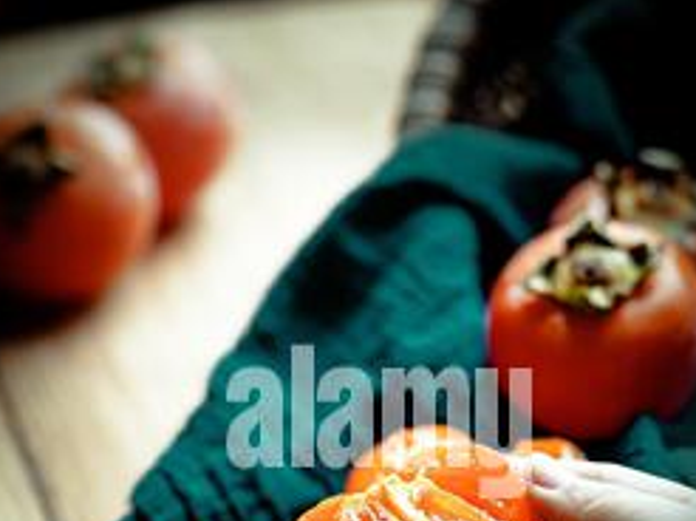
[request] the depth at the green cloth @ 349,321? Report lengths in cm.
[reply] Maybe 72.7 cm.
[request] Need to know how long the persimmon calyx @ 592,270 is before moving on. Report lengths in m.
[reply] Around 0.042 m, longest side.
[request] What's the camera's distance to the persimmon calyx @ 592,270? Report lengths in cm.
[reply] 67.5 cm.
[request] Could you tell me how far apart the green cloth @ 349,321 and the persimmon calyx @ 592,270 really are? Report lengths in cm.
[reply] Looks like 9.5 cm.
